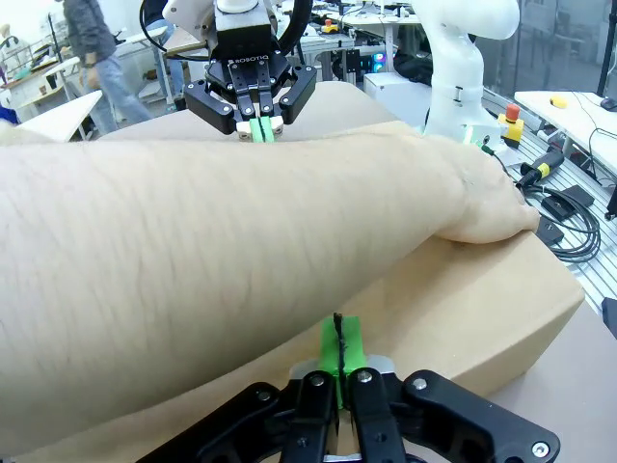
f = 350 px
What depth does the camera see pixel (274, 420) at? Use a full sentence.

Relative to the camera, pixel (274, 420) sits at a depth of 3.5 in.

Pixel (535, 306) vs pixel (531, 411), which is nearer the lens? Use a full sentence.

Between pixel (535, 306) and pixel (531, 411), the one more in the foreground is pixel (535, 306).

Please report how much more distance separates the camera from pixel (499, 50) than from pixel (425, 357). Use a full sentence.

Seen from the camera, pixel (499, 50) lies further off than pixel (425, 357) by about 102.0 in.

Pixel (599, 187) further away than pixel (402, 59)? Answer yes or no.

no

